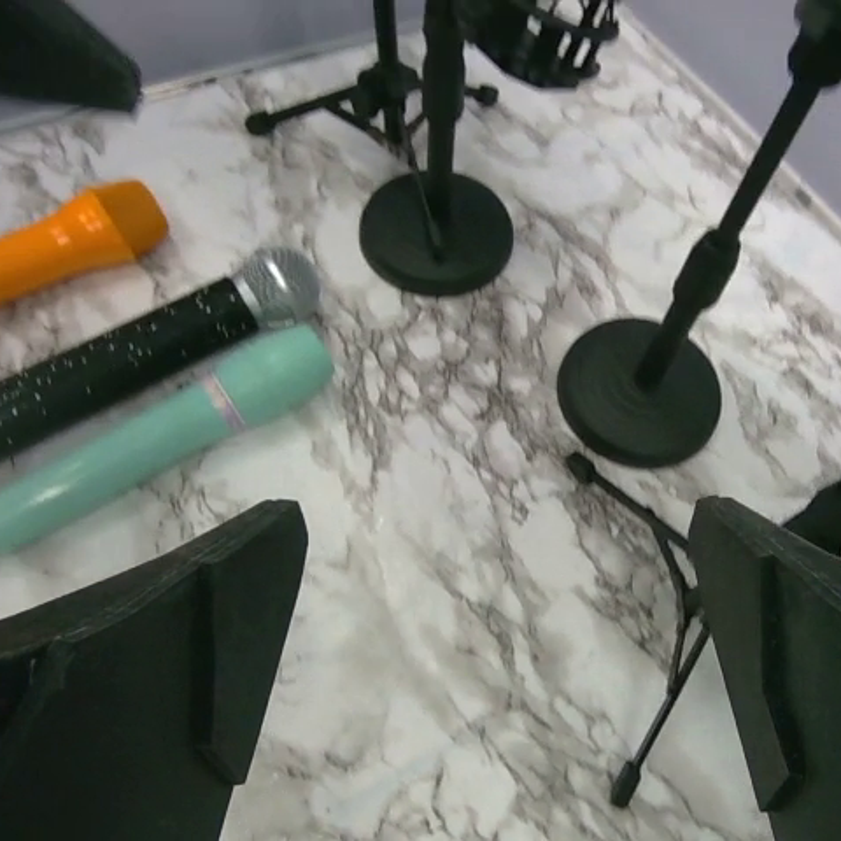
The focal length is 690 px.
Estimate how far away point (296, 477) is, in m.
0.405
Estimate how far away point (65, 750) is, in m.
0.072
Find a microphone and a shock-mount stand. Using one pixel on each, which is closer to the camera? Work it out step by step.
Microphone: at (27, 407), depth ~ 37.2 cm
Shock-mount stand: at (437, 228), depth ~ 45.9 cm
Depths: 37.2 < 45.9
Answer: microphone
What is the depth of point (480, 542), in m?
0.403
